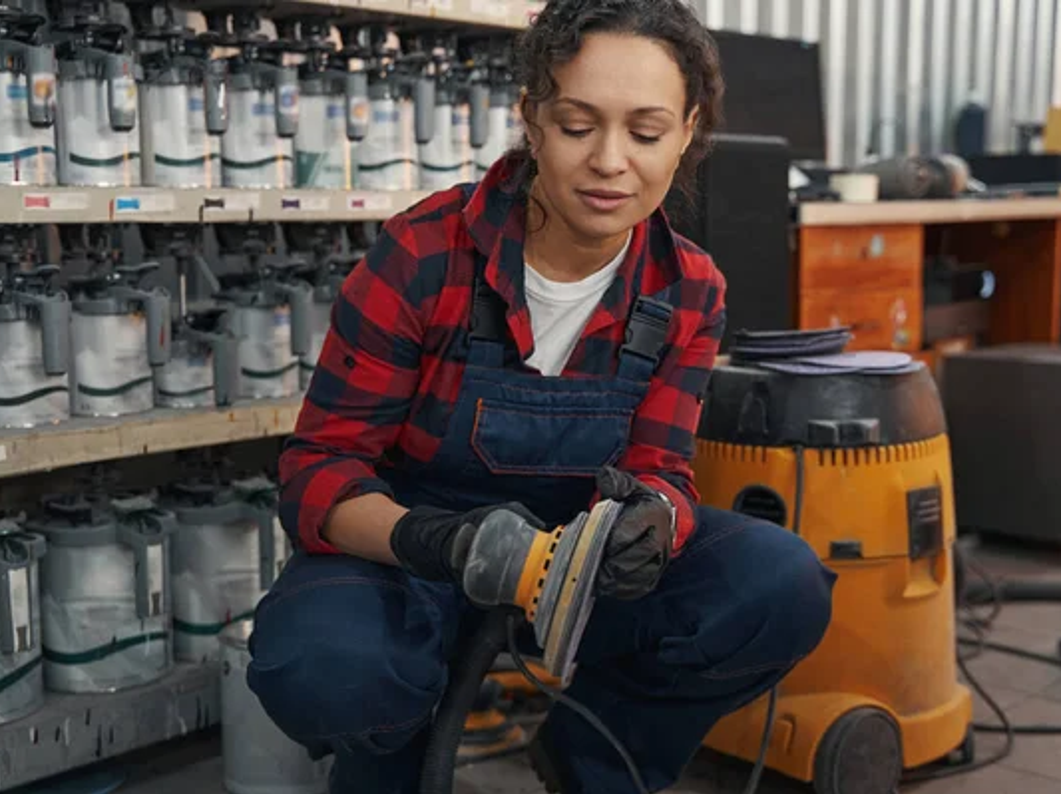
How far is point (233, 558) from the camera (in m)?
2.381
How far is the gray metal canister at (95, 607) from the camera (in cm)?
221.1
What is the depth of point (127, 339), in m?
2.236
